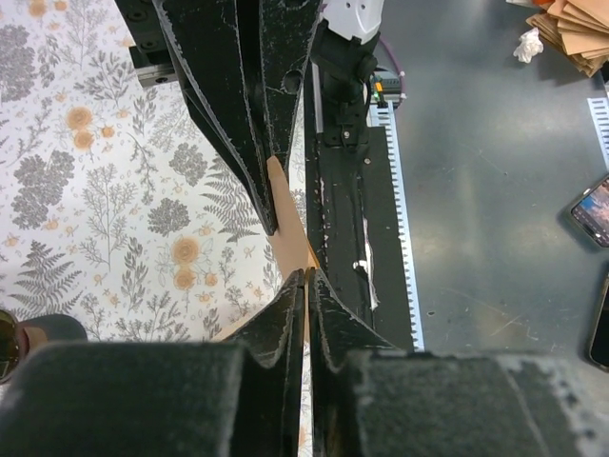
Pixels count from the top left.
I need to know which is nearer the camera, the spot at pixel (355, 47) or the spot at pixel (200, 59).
The spot at pixel (200, 59).
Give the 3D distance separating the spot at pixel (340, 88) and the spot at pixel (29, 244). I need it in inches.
20.2 inches.
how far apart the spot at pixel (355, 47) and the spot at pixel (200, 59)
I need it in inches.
16.0 inches.
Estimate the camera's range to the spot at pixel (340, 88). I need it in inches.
22.3 inches.
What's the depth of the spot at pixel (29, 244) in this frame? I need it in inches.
21.3 inches.
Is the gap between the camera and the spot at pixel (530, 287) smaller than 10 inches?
No.
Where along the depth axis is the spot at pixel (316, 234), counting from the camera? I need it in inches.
22.0 inches.
